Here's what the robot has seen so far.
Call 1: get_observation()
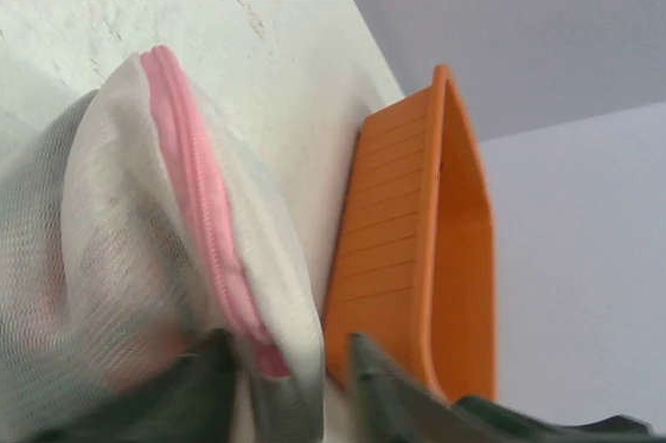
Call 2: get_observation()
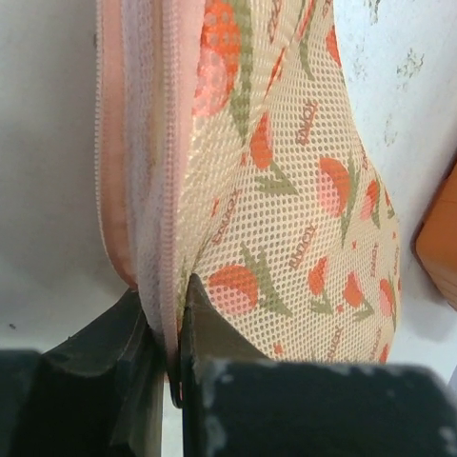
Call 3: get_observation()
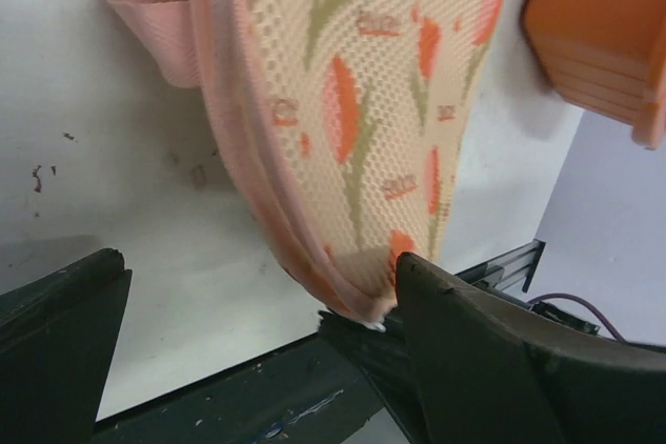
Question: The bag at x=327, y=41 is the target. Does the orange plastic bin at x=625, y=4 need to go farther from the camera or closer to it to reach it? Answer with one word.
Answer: Closer

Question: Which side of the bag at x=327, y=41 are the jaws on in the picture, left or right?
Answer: Left

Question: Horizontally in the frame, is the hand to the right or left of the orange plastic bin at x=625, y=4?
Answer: Left

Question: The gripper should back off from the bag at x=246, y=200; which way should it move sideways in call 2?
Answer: Left

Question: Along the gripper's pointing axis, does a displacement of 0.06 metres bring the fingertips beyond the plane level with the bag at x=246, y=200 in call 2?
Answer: Yes

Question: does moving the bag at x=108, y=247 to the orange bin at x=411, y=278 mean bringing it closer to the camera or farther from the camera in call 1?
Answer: Farther

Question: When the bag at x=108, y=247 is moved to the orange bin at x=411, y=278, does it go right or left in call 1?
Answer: Right

